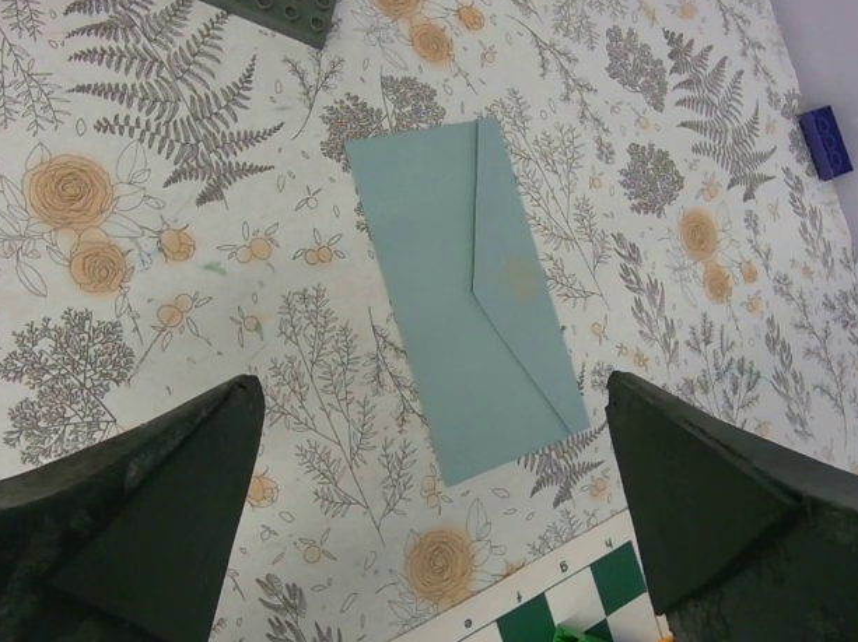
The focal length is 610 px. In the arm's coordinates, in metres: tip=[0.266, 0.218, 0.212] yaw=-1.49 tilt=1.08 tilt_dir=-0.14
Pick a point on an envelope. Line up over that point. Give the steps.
Envelope: pixel (433, 174)
Spot straight below the gripper: (299, 401)
Error right in the picture ≈ 0.079 m
Error up in the picture ≈ 0.145 m
Picture right, in the arm's axes = (cos(yaw), sin(yaw)) = (cos(-1.49), sin(-1.49)) = (0.081, -0.997)
Picture up, in the arm's axes = (-sin(yaw), cos(yaw)) = (0.997, 0.081)
Move = error right × picture right + error up × picture up = 0.079 × (0.081, -0.997) + 0.145 × (0.997, 0.081) = (0.151, -0.067) m
Goal = tip + move = (0.266, 0.218) + (0.151, -0.067) = (0.417, 0.151) m
Length of the move = √(0.151² + (-0.067)²) = 0.165 m
Lined up before the move (within 0.02 m)? 0.165 ≥ 0.02, so no
